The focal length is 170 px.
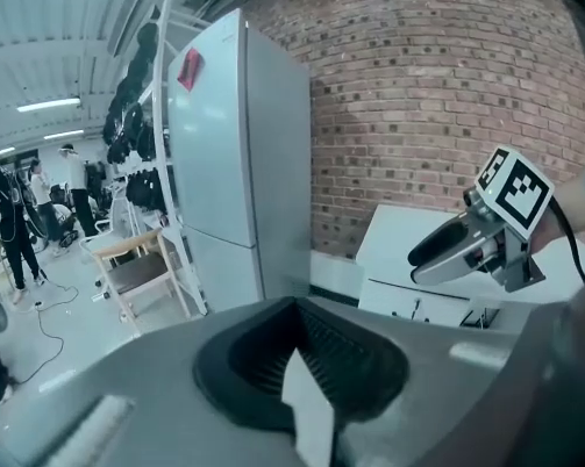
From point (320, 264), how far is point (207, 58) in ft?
4.152

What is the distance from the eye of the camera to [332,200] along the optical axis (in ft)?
3.382

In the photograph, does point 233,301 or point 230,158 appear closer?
point 230,158

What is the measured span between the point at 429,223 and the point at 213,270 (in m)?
1.025

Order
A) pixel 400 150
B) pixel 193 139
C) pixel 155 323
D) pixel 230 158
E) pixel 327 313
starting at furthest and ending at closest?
1. pixel 155 323
2. pixel 400 150
3. pixel 193 139
4. pixel 230 158
5. pixel 327 313

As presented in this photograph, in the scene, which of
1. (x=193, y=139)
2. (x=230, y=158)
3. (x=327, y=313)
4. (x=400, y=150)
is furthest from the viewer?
(x=400, y=150)

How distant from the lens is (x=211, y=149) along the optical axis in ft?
1.796

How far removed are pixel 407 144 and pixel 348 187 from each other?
1.278ft

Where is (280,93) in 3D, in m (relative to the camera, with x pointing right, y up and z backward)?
(-0.048, 0.569, -0.580)

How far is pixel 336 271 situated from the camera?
117.1 cm

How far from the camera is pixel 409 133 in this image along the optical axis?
670 millimetres

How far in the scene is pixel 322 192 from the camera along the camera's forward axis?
40.97 inches

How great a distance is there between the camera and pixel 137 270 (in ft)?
2.901

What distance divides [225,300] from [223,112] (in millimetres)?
903

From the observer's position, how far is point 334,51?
64.9 centimetres

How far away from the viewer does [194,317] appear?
109.3cm

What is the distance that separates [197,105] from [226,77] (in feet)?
0.599

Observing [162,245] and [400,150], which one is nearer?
[400,150]

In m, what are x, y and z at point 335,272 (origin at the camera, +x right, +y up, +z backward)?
(0.292, -0.269, -1.179)

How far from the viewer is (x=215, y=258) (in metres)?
0.792

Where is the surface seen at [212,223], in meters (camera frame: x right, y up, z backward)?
(-0.339, 0.037, -0.703)

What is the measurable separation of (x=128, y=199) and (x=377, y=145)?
1.731 meters

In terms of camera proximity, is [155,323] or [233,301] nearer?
[233,301]
